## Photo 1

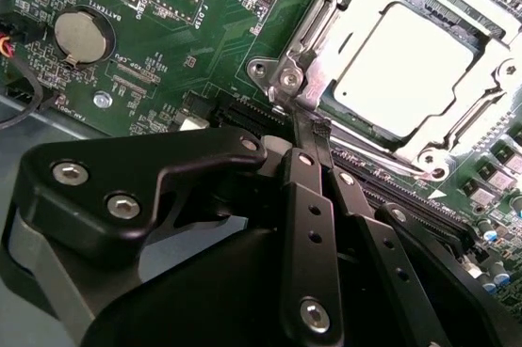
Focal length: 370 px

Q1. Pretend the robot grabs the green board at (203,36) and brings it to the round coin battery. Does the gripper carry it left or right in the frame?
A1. Left

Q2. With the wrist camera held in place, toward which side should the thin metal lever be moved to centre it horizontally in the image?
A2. Left

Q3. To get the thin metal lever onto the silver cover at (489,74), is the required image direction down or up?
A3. Up

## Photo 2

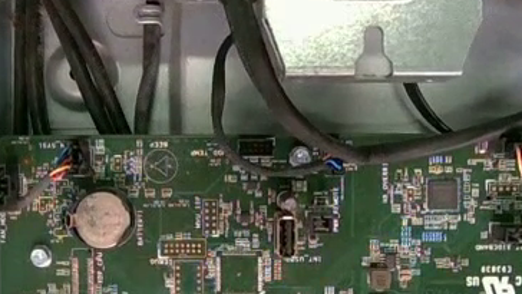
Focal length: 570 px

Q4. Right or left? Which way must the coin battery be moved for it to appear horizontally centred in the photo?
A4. Right

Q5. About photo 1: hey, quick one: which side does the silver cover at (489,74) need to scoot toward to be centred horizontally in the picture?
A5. Left

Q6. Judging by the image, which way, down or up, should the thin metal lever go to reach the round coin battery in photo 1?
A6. Up

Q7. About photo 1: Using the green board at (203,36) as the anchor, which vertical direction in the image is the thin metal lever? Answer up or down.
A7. Down

